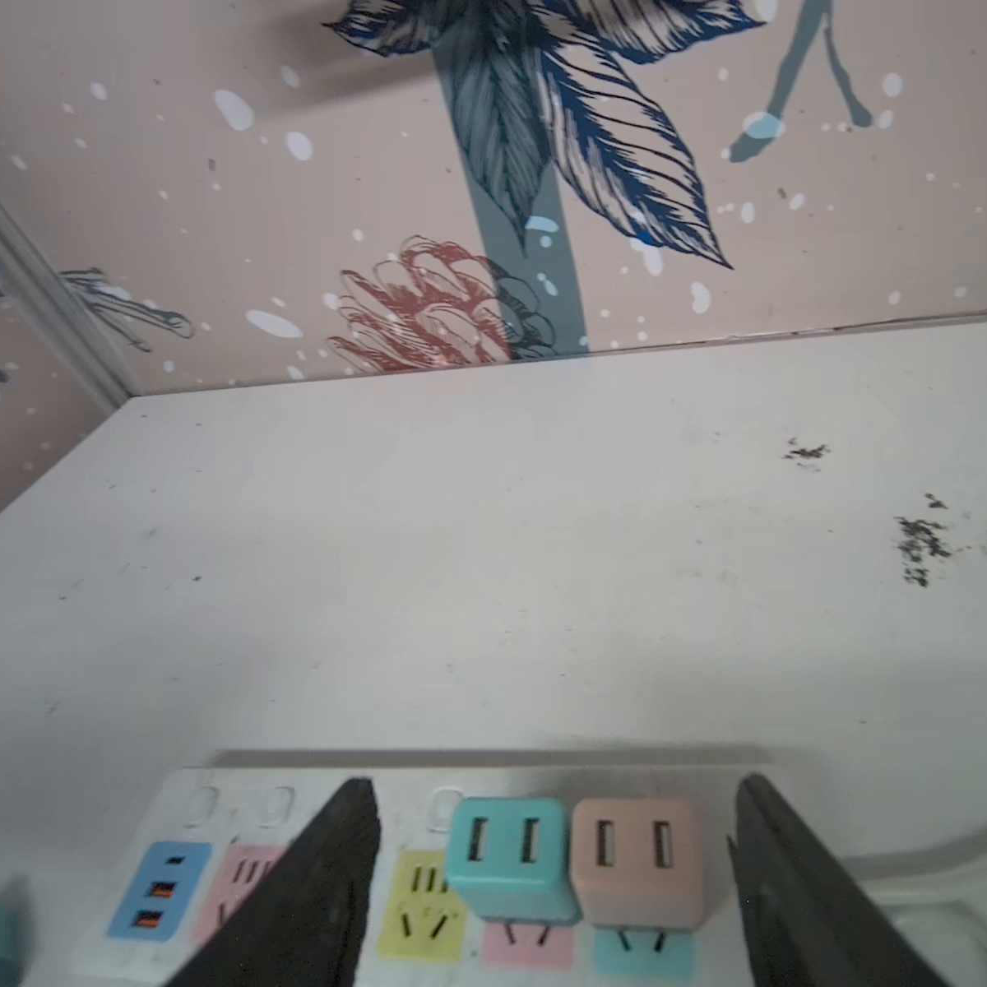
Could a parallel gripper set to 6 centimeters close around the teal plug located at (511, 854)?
Yep
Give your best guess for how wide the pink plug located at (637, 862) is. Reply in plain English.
Best guess: 4.1 centimeters.
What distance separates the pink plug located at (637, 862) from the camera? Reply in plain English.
Roughly 17.1 centimeters.
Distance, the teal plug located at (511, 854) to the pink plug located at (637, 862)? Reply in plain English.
That's roughly 4.1 centimeters.
